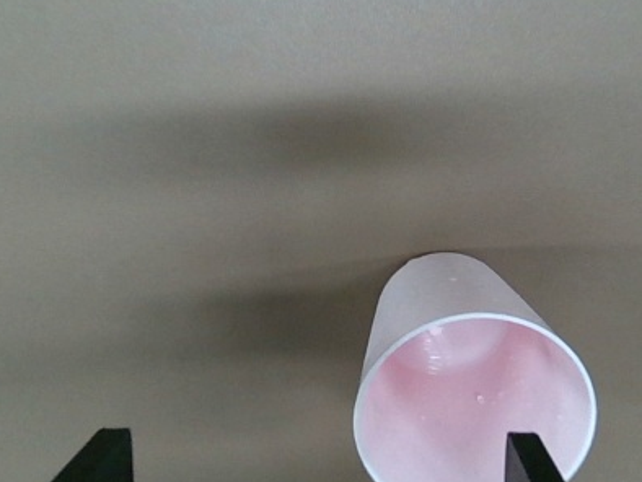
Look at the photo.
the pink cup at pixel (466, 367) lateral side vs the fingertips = right
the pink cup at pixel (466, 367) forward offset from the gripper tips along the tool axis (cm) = 11
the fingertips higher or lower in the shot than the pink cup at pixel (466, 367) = lower
